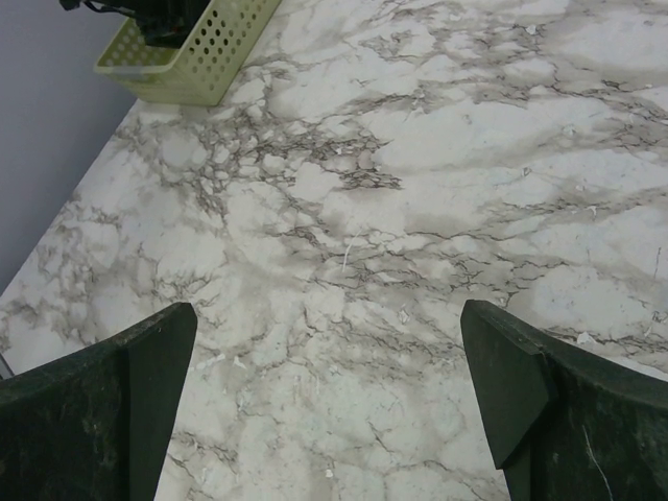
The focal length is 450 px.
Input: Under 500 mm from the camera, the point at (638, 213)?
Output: yes
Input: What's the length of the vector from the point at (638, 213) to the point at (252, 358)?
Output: roughly 315 mm
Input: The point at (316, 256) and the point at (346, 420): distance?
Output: I'd say 145 mm.
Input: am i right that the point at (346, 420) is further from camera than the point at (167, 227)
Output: no
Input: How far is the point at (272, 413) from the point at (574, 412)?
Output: About 316 mm, straight-line.
